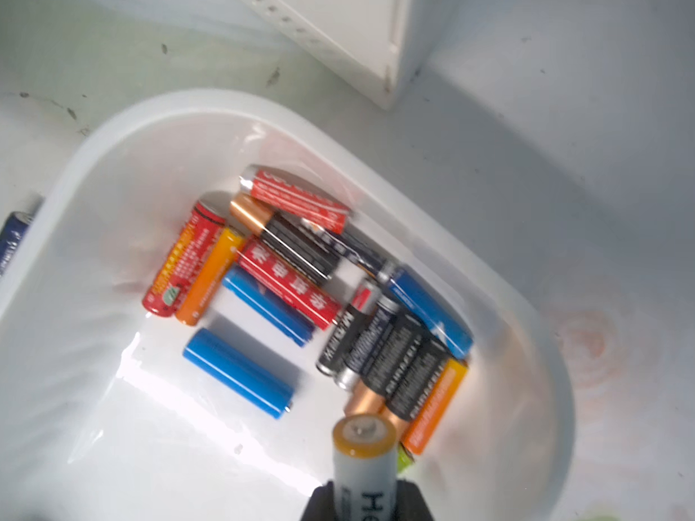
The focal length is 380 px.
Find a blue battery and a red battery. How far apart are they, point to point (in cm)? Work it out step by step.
Blue battery: at (210, 353), depth ≈ 16.3 cm
Red battery: at (187, 254), depth ≈ 15.4 cm
Gap in the image plane ≈ 3.9 cm
Depth gap = 16.3 − 15.4 = 0.9 cm
Straight-line distance = √(gap in the image plane² + depth gap²) = √(3.9² + 0.9²) = 4.0 cm
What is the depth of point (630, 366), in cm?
17.3
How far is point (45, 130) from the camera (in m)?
0.169
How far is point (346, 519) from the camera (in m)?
0.084
